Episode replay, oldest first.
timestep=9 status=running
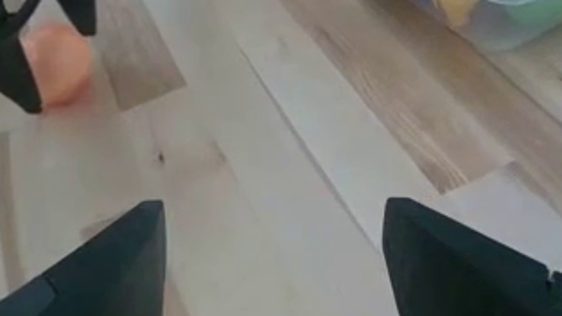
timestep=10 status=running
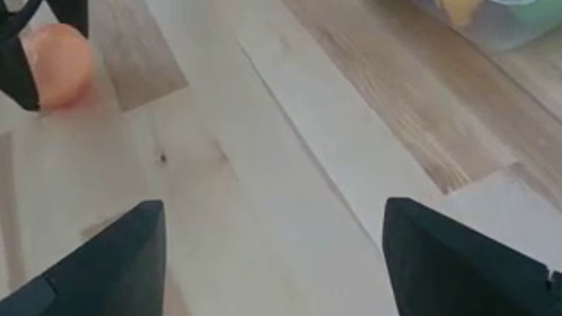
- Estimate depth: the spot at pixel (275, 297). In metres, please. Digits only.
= 0.278
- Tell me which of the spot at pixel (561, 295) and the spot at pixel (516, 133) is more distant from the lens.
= spot at pixel (516, 133)
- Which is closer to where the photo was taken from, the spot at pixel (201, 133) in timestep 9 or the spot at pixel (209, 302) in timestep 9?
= spot at pixel (209, 302) in timestep 9
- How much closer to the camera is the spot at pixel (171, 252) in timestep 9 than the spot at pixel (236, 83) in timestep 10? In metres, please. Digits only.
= 0.070
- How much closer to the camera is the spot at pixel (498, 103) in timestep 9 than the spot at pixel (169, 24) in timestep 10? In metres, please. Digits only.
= 0.080
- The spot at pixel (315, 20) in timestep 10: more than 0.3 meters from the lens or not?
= yes
